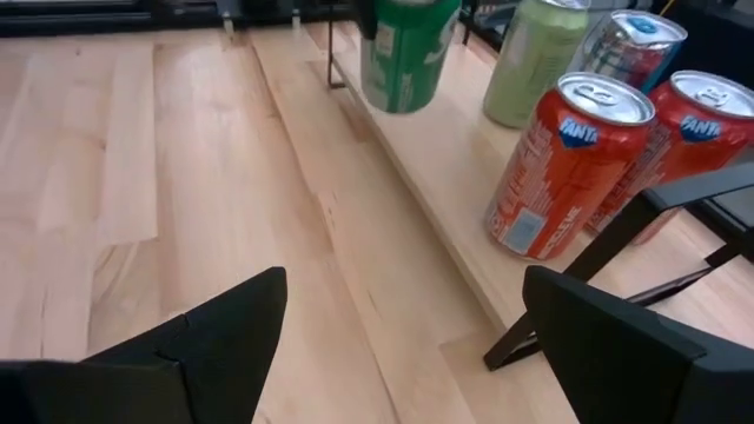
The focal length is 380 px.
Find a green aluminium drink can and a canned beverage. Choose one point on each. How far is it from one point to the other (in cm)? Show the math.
Green aluminium drink can: pixel (407, 48), depth ≈ 24.5 cm
Canned beverage: pixel (640, 39), depth ≈ 27.0 cm
Difference across the image ≈ 17.0 cm
Depth difference = 27.0 − 24.5 = 2.5 cm
Total distance = √(difference across the image² + depth difference²) = √(17.0² + 2.5²) = 17.2 cm
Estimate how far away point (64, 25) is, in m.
0.531
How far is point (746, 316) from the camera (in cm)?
33.2
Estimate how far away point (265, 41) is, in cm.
58.9
